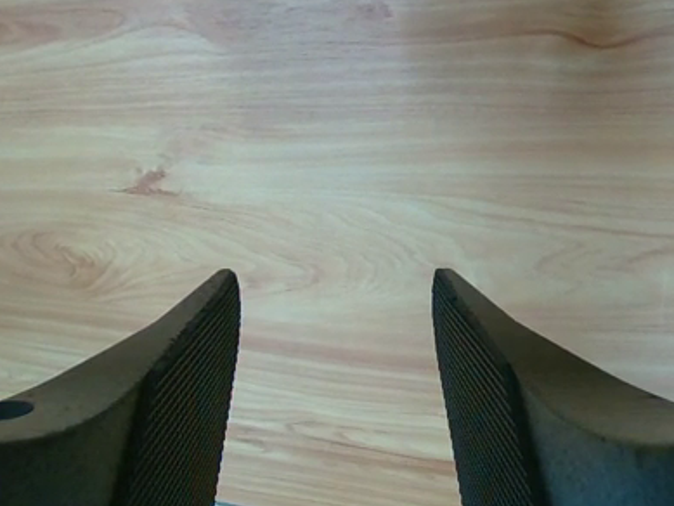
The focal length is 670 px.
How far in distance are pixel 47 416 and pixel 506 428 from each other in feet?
0.179

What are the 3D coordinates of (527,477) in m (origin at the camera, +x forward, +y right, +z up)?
(0.078, 0.022, -0.025)

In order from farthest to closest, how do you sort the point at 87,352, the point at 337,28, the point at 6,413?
the point at 87,352 > the point at 337,28 > the point at 6,413

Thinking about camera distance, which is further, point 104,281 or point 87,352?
point 87,352

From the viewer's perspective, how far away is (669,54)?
0.528 feet

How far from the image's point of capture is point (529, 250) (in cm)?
21.0

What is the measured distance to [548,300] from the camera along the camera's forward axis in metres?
0.220

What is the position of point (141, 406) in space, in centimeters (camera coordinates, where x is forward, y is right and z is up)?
(8.1, -2.3, -1.8)

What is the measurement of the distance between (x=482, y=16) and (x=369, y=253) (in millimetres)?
91

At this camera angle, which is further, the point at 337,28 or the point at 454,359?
the point at 337,28

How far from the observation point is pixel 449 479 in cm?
29.5

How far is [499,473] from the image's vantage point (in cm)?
9.3

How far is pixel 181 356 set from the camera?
0.099 meters

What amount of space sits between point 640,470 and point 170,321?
0.082m

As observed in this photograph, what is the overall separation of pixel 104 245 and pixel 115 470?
0.706 feet

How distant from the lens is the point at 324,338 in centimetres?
26.6

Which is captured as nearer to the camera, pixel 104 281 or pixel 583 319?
pixel 583 319

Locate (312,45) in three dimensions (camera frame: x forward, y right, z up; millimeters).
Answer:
(190, -7, 60)

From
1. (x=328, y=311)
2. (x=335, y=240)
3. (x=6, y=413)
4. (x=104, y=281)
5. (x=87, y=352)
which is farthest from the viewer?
(x=87, y=352)

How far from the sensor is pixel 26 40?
222 millimetres

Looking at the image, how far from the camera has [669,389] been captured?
226mm

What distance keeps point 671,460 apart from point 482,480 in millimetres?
63

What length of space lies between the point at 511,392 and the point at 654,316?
0.147 meters
